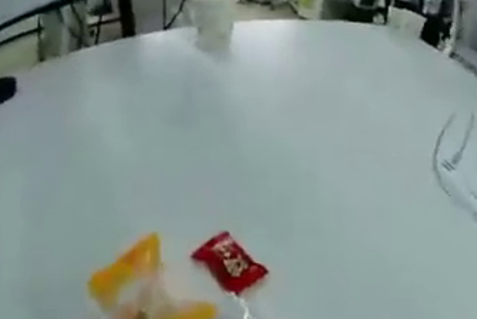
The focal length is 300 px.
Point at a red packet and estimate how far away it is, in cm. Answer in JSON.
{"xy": [229, 261], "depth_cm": 17.7}
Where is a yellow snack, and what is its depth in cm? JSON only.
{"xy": [143, 288], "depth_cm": 15.5}
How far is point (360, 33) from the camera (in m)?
0.573
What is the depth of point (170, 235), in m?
0.206
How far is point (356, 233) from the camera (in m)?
0.206
